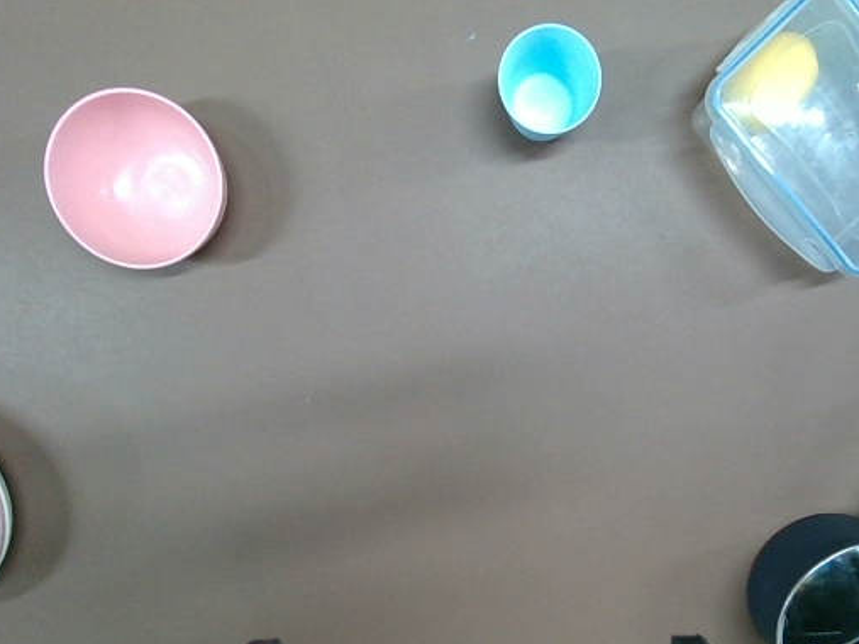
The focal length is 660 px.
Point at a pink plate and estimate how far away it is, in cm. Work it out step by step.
Position in the image: (134, 168)
Edge pixels: (74, 237), (193, 119)
Size in the image = sqrt((193 - 74)**2 + (237 - 119)**2) = 168 px
Real size ~ 13.7 cm
Distance from the camera = focal length * real size / size in the image = 660 * 13.7 / 168 = 53.8 cm
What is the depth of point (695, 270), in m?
0.600
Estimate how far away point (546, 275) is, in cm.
59.5
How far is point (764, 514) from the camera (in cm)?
64.6
